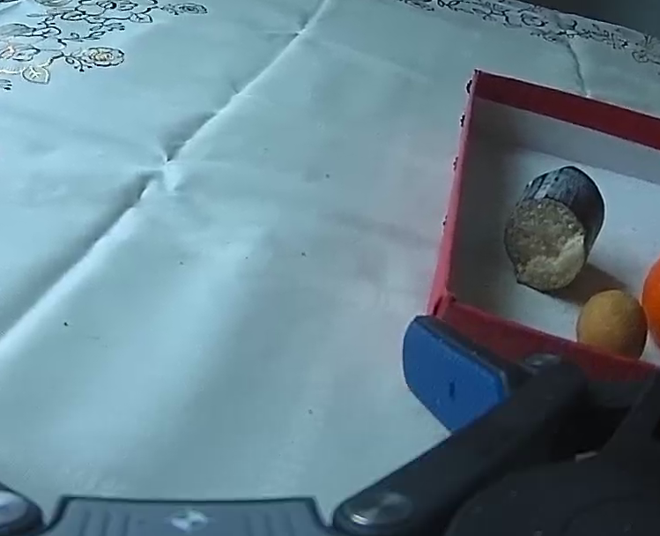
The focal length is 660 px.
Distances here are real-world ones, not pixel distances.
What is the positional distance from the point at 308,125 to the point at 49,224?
139 mm

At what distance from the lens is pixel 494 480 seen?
0.078 metres

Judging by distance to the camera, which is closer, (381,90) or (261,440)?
(261,440)

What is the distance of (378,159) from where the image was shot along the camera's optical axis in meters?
0.299

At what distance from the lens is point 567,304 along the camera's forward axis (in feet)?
0.773

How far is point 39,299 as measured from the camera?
19.4 cm

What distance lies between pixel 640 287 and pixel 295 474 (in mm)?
166

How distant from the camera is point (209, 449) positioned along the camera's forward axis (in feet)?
0.546

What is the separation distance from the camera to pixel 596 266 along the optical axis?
10.11 inches

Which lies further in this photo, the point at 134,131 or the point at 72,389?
the point at 134,131

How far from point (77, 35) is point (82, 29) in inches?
0.44

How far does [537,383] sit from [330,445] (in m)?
0.088

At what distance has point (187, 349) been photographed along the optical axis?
192 millimetres

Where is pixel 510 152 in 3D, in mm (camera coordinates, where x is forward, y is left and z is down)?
(323, -93, -55)

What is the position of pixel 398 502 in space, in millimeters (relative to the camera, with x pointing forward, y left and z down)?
(70, -8, 26)

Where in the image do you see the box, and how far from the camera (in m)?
(648,131), 0.314 m

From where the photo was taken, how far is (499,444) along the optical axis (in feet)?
0.267

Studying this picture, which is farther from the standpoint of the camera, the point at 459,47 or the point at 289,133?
the point at 459,47

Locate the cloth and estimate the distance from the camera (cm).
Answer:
(207,175), 26.5 cm
